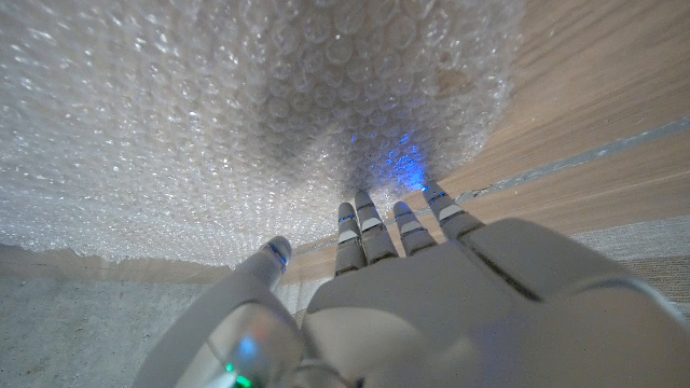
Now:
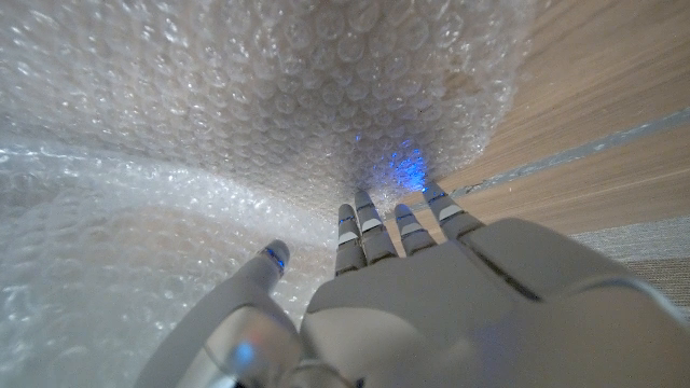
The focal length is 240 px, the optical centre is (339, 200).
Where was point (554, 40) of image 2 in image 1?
[557, 62]
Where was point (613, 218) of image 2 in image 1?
[618, 217]
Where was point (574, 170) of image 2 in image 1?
[577, 174]
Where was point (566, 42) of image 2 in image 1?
[568, 63]
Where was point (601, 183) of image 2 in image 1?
[604, 185]
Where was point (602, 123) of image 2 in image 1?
[604, 131]
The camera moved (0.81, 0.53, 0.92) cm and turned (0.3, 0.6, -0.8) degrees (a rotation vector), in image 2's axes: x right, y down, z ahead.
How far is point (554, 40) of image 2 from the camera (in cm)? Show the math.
Same point in image 1: (557, 62)
Lens distortion: small, but non-square pixels can throw off triangulation
Depth ≈ 9.2 cm
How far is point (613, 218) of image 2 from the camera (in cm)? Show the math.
Same point in image 1: (618, 217)
Lens distortion: small
Without the rotation = (618, 217) rotated by (-0.3, -0.6, 0.8) degrees = (612, 222)
Shift in y = 222 - 218 = 4 px, too small to triangulate
Depth ≈ 27.7 cm
